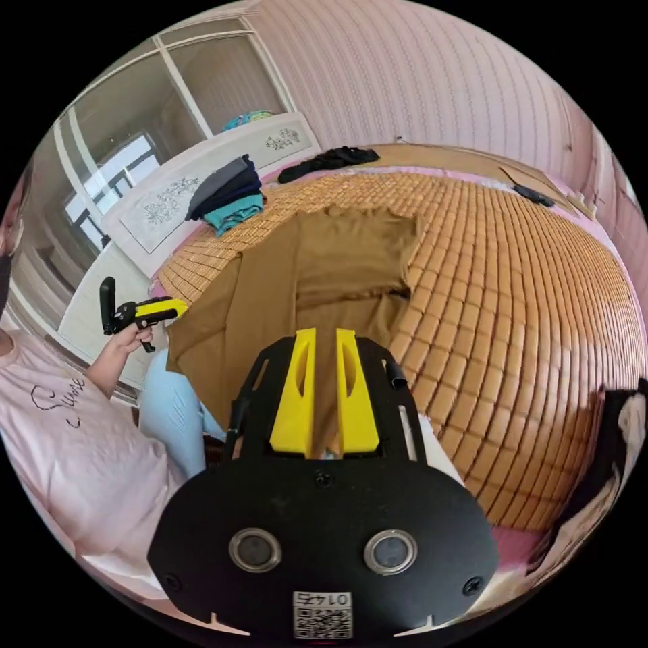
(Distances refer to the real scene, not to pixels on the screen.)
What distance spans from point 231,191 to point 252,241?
313 mm

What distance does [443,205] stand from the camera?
330 millimetres

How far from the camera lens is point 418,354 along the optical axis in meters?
0.188

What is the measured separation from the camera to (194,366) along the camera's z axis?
0.299 meters

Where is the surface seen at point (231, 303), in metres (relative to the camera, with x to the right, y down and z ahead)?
(-0.181, -0.050, 0.337)

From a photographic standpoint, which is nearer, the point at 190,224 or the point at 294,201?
the point at 294,201

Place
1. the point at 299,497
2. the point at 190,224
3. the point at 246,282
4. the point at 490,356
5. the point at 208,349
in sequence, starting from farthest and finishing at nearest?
the point at 190,224, the point at 246,282, the point at 208,349, the point at 490,356, the point at 299,497

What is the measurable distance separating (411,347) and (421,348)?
1.1 cm

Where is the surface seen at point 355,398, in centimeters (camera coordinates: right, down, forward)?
(1.2, 2.8, 7.2)

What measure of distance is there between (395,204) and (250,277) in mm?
377

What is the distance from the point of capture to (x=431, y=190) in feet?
1.268

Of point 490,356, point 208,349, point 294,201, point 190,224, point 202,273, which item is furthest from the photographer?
point 190,224

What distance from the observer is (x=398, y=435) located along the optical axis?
58 mm

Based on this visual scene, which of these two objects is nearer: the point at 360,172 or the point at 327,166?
the point at 360,172

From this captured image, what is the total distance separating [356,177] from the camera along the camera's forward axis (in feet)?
1.877

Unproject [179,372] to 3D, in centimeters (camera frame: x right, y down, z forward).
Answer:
(-34.4, 10.1, 36.5)

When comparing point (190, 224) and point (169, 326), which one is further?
point (190, 224)

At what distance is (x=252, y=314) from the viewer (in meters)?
0.289

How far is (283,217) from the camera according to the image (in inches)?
20.30

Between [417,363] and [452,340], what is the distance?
0.050 metres

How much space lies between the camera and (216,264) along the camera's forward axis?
46.8 centimetres

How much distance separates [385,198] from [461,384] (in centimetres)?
47.2

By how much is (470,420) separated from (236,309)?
1.188 feet
